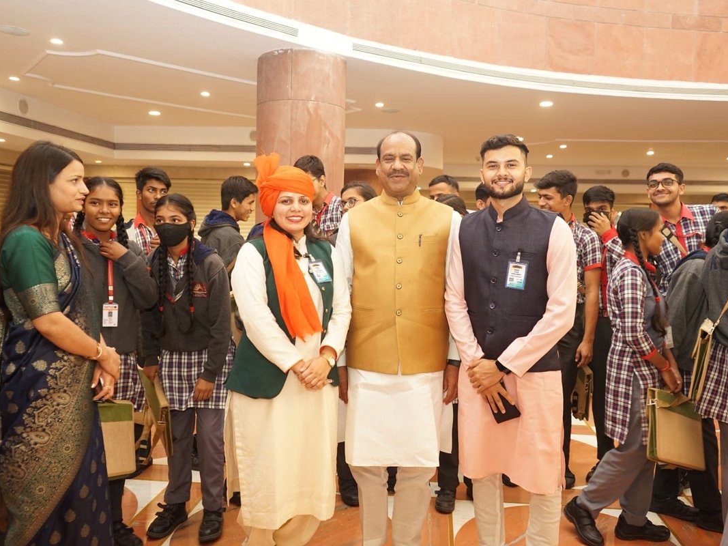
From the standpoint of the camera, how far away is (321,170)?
372 centimetres

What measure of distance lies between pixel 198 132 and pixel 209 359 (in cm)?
926

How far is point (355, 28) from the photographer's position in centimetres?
603

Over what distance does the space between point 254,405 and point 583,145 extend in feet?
36.5

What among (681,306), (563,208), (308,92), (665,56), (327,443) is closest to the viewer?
(327,443)

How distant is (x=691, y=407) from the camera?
8.51 ft

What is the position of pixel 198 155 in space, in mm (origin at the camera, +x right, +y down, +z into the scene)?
(-3244, -2313, 11184)

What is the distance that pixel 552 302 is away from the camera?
2129 millimetres

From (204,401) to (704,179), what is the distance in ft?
50.9

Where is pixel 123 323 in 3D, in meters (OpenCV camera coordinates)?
(-1.13, 0.24, 2.68)

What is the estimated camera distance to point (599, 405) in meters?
3.32

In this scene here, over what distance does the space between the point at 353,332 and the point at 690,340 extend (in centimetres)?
168

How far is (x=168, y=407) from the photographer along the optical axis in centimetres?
274

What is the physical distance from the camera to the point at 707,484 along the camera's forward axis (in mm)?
2914

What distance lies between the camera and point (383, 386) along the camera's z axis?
2.30 meters

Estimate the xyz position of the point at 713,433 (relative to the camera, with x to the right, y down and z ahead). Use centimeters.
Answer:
(182, 83, 291)

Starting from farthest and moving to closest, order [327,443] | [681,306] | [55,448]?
[681,306] → [327,443] → [55,448]

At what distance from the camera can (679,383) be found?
8.61 feet

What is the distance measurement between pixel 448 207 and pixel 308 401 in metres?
1.01

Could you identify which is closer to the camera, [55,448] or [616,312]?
[55,448]

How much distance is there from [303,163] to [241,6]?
252cm

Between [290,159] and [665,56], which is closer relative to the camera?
[290,159]
